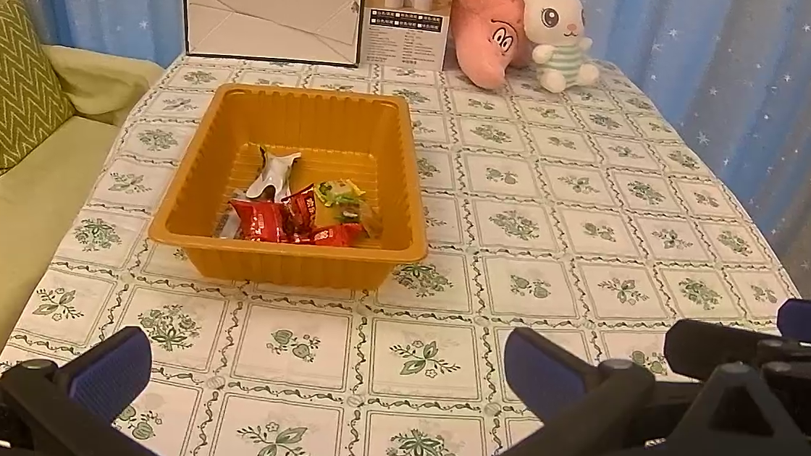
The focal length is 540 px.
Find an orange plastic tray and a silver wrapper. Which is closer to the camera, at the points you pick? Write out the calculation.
Orange plastic tray: pixel (198, 171), depth ≈ 48.4 cm
Silver wrapper: pixel (276, 172), depth ≈ 54.0 cm
Compare the depths: 48.4 < 54.0
Answer: orange plastic tray
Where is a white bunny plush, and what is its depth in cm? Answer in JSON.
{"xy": [558, 33], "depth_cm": 74.0}
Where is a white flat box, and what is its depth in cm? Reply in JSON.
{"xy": [274, 22], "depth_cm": 77.9}
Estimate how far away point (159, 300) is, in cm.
42.7
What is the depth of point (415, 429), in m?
0.35
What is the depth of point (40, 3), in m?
1.31
